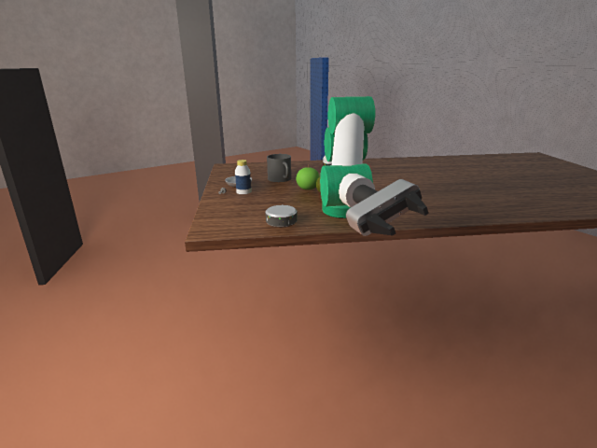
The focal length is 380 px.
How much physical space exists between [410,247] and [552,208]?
4.532 feet

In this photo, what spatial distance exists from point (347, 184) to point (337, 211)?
26.9cm

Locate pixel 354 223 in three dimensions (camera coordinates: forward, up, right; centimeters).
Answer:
(70.0, 0.1, 10.3)

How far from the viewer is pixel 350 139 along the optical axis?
2.908 ft

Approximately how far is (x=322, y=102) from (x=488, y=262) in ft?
4.63

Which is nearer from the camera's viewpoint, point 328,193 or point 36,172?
point 328,193

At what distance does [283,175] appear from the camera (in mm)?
1388

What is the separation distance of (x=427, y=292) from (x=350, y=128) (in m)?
1.36

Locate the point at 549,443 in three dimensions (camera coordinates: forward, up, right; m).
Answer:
(1.210, -0.694, 0.794)

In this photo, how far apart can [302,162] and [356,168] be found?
84.5 cm

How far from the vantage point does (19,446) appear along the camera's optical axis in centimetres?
121.9

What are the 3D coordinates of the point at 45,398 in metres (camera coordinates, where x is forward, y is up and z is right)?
(1.396, -0.634, -0.923)

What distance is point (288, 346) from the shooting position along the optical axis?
5.364 ft

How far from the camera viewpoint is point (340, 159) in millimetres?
864

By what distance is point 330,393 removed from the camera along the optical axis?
1403mm

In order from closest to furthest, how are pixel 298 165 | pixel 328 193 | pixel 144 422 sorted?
pixel 328 193 → pixel 144 422 → pixel 298 165

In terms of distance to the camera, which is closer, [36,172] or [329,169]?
[329,169]

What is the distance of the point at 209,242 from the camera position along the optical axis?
948 mm

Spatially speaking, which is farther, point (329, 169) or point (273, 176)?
point (273, 176)

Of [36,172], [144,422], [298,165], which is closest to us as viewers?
[144,422]

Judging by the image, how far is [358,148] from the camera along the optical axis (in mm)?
883

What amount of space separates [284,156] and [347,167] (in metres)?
0.64

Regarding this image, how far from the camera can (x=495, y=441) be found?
122.1cm
